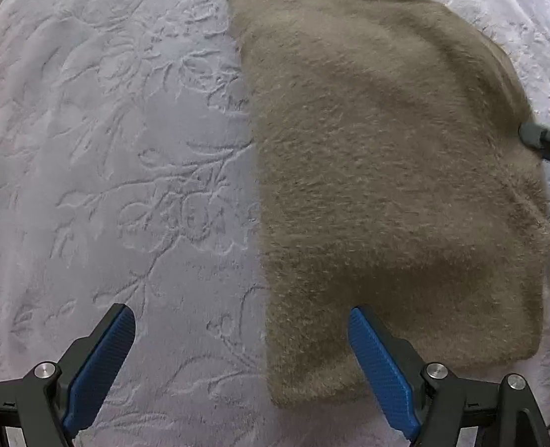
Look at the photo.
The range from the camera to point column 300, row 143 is 137 mm.
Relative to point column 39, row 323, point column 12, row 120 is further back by 27 mm.
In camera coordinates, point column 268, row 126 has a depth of 140 mm.
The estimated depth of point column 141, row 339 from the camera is 158 mm.
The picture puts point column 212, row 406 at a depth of 155 mm.
